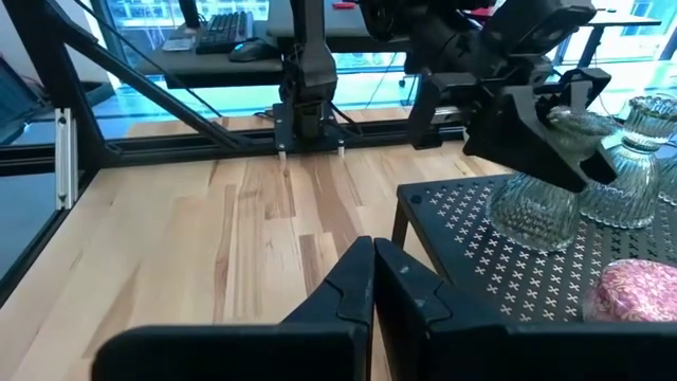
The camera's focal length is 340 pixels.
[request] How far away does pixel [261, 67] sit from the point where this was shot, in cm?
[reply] 93.2 cm
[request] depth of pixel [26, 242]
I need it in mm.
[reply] 443 mm
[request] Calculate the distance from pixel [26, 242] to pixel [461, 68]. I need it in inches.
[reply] 22.0 in
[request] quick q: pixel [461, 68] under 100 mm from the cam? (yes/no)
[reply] No
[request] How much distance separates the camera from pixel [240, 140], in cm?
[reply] 63.2 cm
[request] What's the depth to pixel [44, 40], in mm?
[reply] 491 mm
